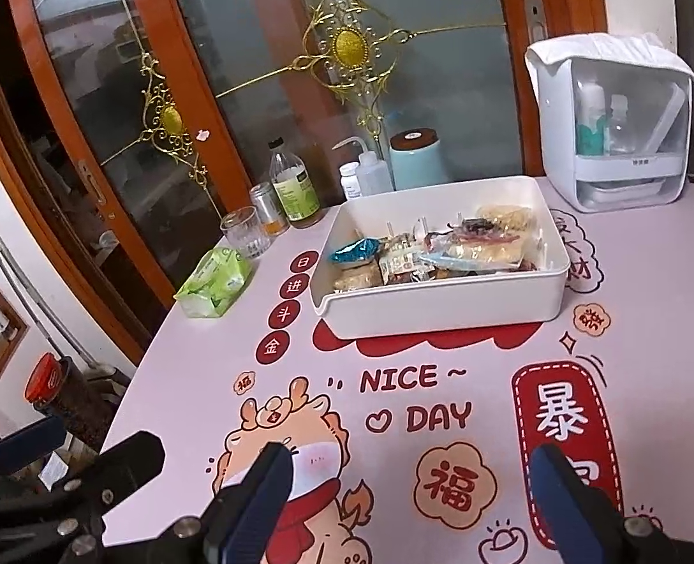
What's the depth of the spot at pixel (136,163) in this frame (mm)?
About 919 millimetres.
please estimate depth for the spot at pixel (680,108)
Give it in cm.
About 42 centimetres.
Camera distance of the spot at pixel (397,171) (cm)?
About 70 centimetres.
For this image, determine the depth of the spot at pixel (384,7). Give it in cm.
About 60 centimetres.
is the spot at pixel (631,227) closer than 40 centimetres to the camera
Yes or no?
No.
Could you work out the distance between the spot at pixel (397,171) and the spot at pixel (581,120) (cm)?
About 34 centimetres.
